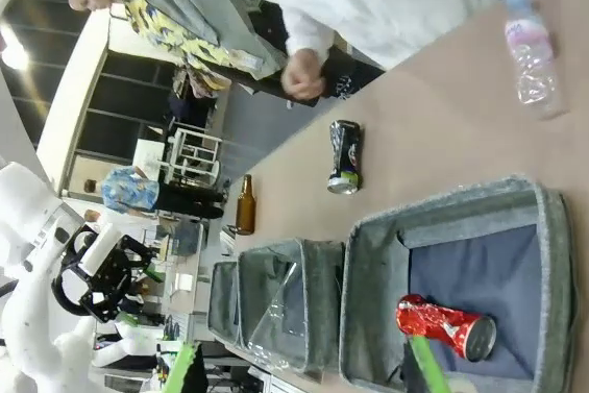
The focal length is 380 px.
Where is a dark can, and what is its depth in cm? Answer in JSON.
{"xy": [345, 154], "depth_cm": 64.7}
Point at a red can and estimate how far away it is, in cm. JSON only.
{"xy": [445, 326], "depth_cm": 38.5}
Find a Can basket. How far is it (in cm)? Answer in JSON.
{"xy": [557, 294], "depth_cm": 25.9}
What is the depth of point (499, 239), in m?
0.379
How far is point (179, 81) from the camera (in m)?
5.102
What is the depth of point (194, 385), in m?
0.127
